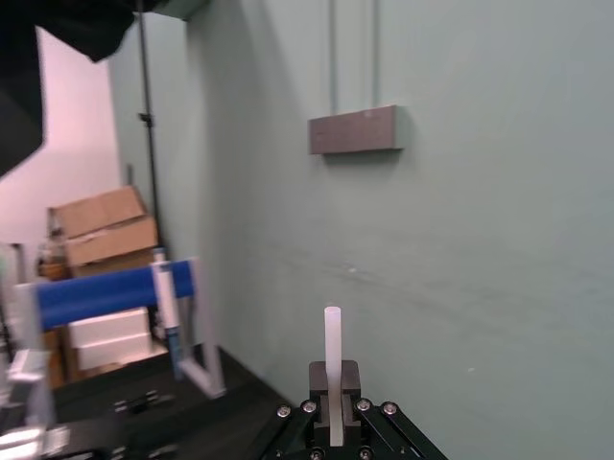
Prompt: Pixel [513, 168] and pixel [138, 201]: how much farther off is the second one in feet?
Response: Pixel [138, 201] is more remote from the camera than pixel [513, 168] by 3.9 ft.

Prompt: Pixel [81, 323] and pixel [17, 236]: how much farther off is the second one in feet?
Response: Pixel [17, 236] is more remote from the camera than pixel [81, 323] by 2.1 ft.

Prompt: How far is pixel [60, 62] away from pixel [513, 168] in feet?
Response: In the real scene, pixel [60, 62] and pixel [513, 168] are separated by 8.7 ft, point to point.

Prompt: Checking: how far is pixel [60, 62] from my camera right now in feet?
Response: Pixel [60, 62] is at a depth of 7.5 ft.

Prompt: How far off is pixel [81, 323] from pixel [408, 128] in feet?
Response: Pixel [408, 128] and pixel [81, 323] sit about 5.3 ft from each other.

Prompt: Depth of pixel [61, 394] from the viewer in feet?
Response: Looking through the camera, pixel [61, 394] is about 2.5 ft away.

